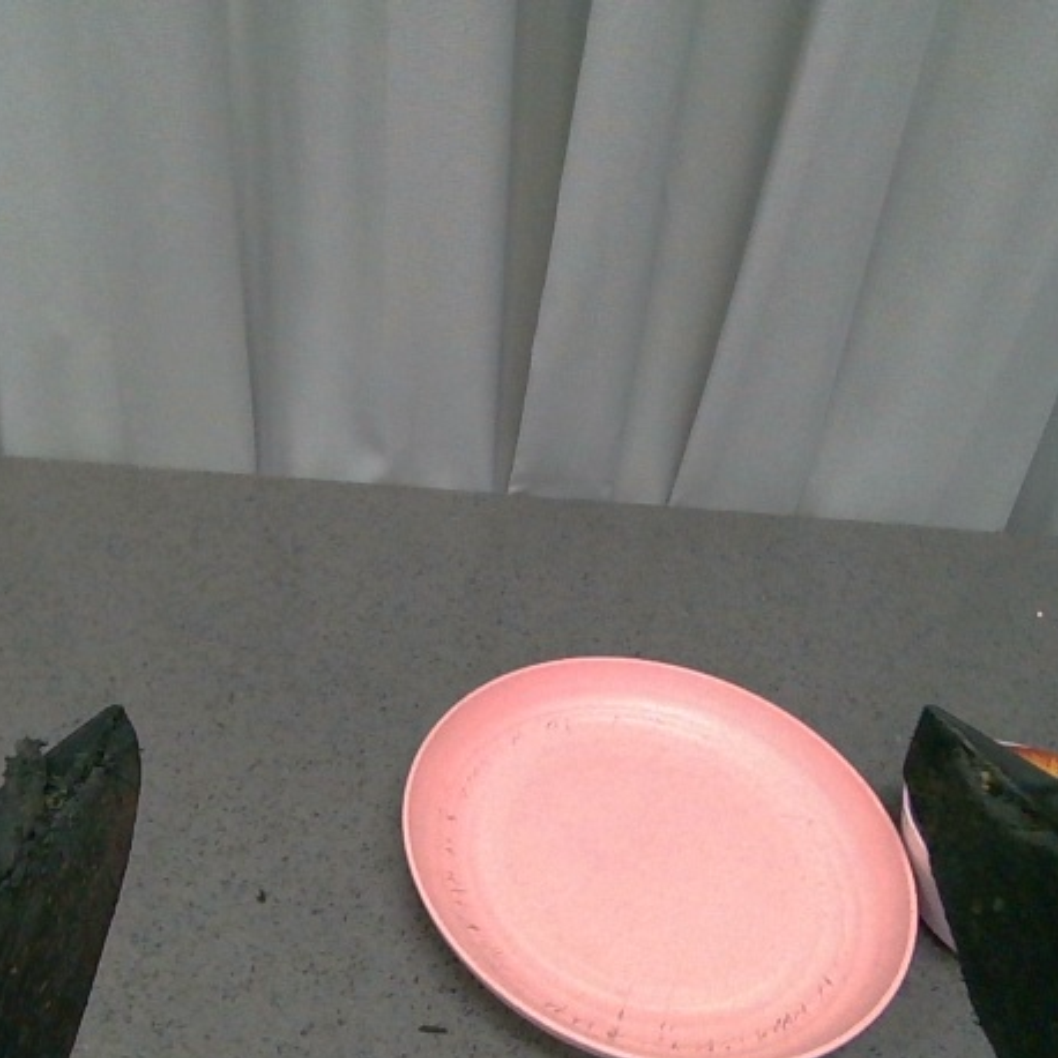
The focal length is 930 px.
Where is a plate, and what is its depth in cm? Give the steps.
Position in the image: (647, 855)
Edges: (421, 748), (898, 986)
Size in pixels = √((898 − 421)² + (986 − 748)²) = 533 px
Real size ≈ 22.1 cm
Distance = focal length × real size / size in pixels = 930 × 22.1 / 533 = 38.6 cm
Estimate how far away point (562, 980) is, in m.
0.37
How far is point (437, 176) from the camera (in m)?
0.59
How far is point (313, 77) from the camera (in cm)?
57.3
